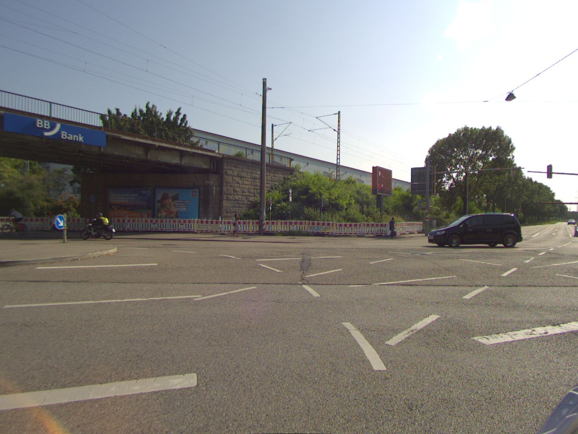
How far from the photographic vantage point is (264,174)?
34.0 m

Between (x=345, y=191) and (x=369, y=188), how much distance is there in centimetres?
1540

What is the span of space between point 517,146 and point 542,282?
43.1 metres

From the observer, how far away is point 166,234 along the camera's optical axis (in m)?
25.3

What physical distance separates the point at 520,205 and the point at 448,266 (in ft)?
265

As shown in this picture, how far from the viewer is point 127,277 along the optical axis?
8.22m

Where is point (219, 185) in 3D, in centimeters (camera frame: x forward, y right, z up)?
(3006, -583, 255)

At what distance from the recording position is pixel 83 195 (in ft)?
97.7

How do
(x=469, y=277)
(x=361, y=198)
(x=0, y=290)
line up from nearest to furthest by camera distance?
(x=0, y=290) < (x=469, y=277) < (x=361, y=198)

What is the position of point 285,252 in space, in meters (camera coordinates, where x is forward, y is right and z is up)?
(13.04, -0.11, -1.26)

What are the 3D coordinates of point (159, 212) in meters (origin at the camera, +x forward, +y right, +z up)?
(29.37, -10.53, 0.37)

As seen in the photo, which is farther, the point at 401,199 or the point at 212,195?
the point at 401,199

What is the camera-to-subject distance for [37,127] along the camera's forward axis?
1937 cm

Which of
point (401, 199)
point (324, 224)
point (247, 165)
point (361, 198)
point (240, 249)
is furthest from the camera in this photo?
point (401, 199)

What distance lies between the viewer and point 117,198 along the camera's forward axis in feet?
97.0

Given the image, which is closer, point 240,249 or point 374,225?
point 240,249

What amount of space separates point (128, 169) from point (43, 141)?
10.6 m

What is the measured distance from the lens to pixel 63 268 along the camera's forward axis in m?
9.45

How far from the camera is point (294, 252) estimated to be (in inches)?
512

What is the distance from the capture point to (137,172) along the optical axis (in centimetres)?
2955

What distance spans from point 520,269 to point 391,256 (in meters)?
3.71

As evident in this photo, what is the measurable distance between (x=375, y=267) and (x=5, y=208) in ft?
117

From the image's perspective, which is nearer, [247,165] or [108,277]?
[108,277]
